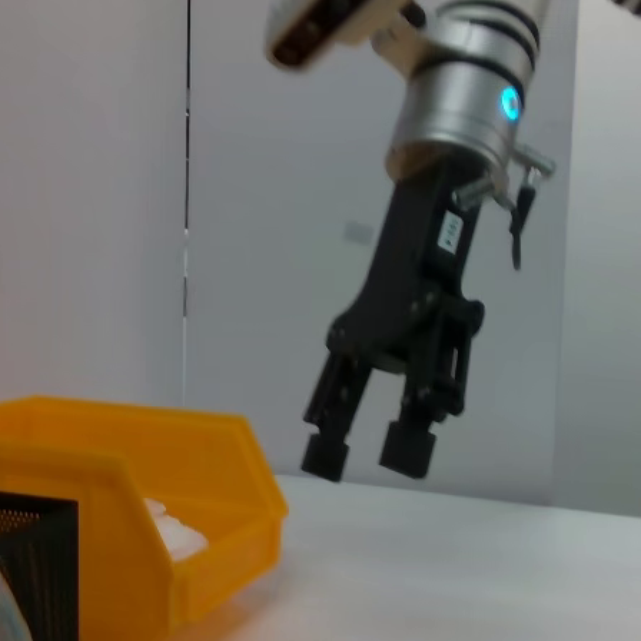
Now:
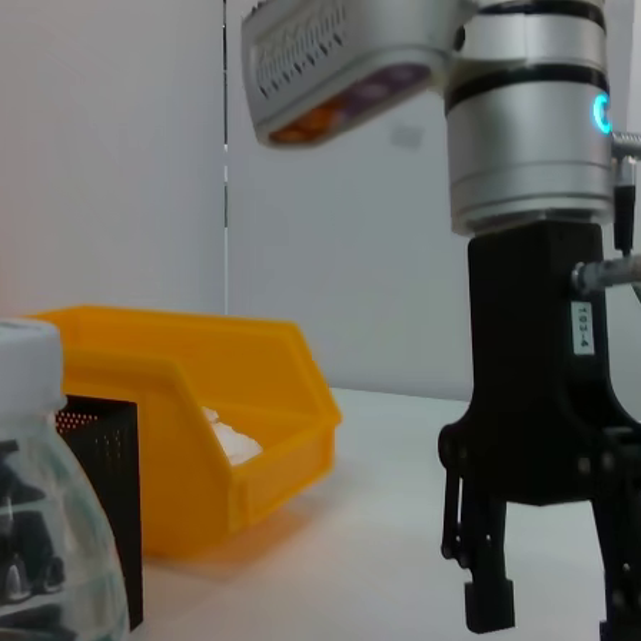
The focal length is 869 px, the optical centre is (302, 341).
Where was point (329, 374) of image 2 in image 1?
[284, 462]
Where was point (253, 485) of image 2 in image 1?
[195, 581]
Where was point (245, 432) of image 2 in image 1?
[192, 526]
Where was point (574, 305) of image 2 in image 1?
moved
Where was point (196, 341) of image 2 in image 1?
[146, 434]
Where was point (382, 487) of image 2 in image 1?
[329, 579]
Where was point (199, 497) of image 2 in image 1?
[141, 593]
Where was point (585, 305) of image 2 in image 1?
moved
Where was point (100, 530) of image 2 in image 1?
[21, 639]
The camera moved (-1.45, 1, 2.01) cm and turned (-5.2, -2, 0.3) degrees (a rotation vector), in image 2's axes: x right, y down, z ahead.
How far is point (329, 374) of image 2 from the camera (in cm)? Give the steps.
Same point in image 1: (284, 462)
Lens distortion: small
Without the rotation = (284, 462) rotated by (5.2, 2, -0.3) degrees = (315, 382)
Parallax in x = 315 - 329 = -14 px
Pixels from centre = 315 - 302 = 13 px
Depth = (focal length * move right - pixels from centre * move ahead) / parallax = (869 * (-1.45) - 13 * 2.01) / (-14) = (-1260.05 - 26.13) / (-14) = -1286.18 / (-14) = 91.9 cm
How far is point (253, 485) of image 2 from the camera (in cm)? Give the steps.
Same point in image 1: (195, 581)
Lens distortion: small
Without the rotation = (195, 581) rotated by (5.2, 2, -0.3) degrees = (229, 498)
Parallax in x = 229 - 253 = -24 px
Pixels from centre = 229 - 302 = -73 px
Depth = (focal length * move right - pixels from centre * move ahead) / parallax = (869 * (-1.45) - (-73) * 2.01) / (-24) = (-1260.05 - (-146.73)) / (-24) = -1113.32 / (-24) = 46.4 cm
